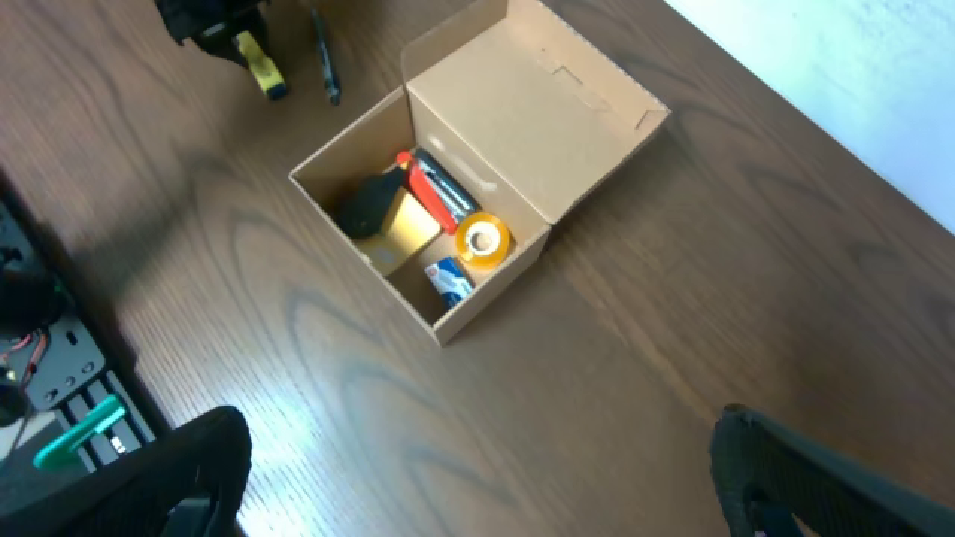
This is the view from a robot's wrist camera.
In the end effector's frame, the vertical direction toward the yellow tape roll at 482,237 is down.
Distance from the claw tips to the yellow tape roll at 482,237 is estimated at 410mm.
